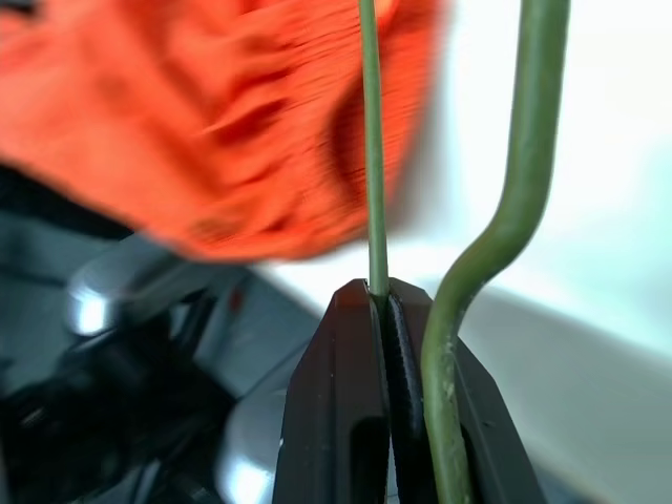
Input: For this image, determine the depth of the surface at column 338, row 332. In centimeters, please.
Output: approx. 7.1 centimetres
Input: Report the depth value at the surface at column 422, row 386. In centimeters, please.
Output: approx. 6.2 centimetres
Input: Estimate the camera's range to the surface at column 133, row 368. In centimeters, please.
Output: approx. 29.5 centimetres
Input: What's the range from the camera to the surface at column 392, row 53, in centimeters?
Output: approx. 13.0 centimetres
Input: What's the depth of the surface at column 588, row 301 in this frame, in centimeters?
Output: approx. 12.0 centimetres
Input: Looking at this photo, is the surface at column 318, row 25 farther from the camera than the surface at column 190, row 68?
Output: no
